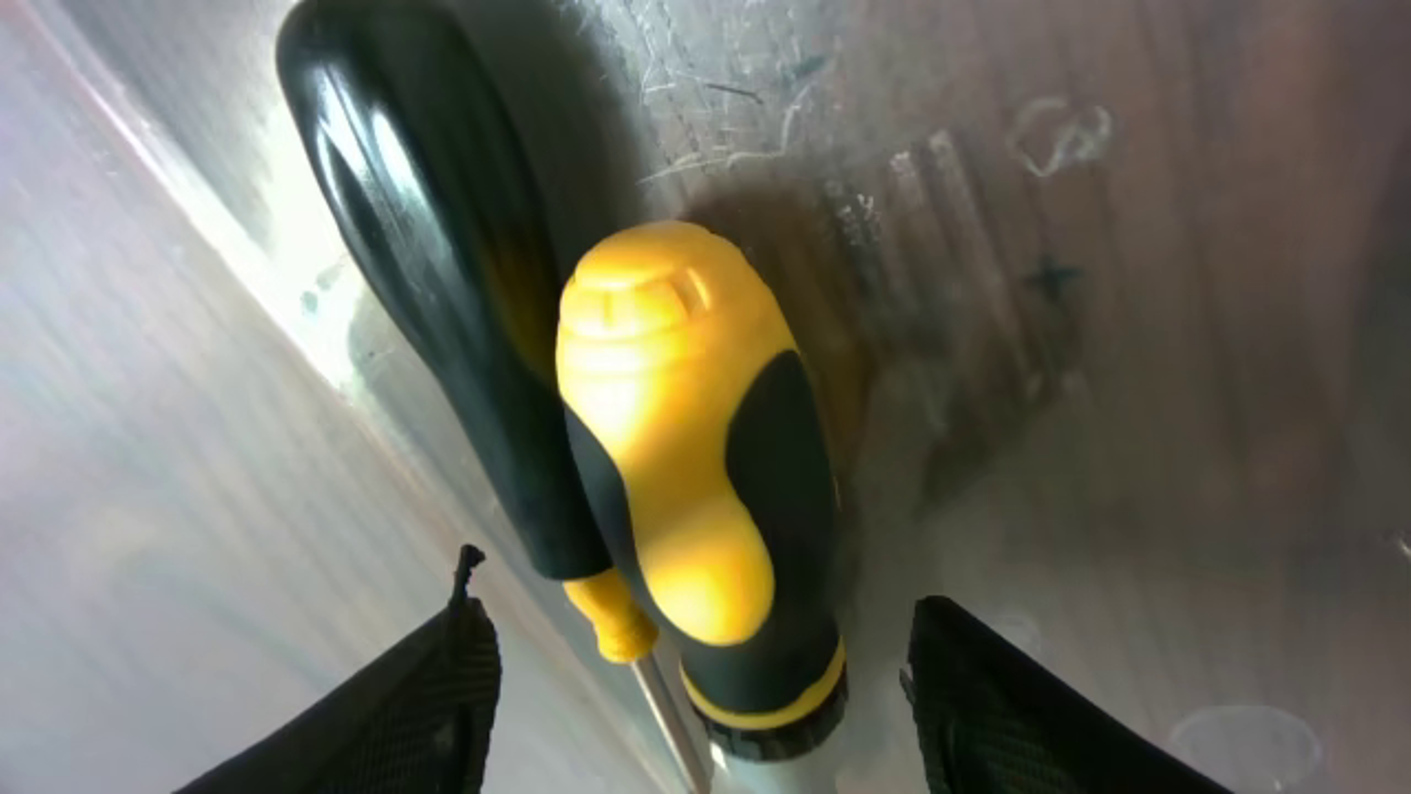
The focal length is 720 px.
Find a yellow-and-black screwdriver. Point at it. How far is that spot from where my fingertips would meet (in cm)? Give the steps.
Where the fingertips would meet: pixel (697, 657), depth ≈ 9.5 cm
Yellow-and-black screwdriver: pixel (684, 382), depth ≈ 7.5 cm
Ahead = object depth − fingertip depth = 7.5 − 9.5 = -2.0 cm
Right of the fingertips ≈ -0.1 cm
Down from the fingertips ≈ -3.6 cm
Straight-line distance = √(ahead² + right² + down²) = √((-2.0)² + (-0.1)² + (-3.6)²) = 4.1 cm
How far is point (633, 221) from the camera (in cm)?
9.2
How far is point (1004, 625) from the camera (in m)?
0.114
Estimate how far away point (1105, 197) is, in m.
0.078
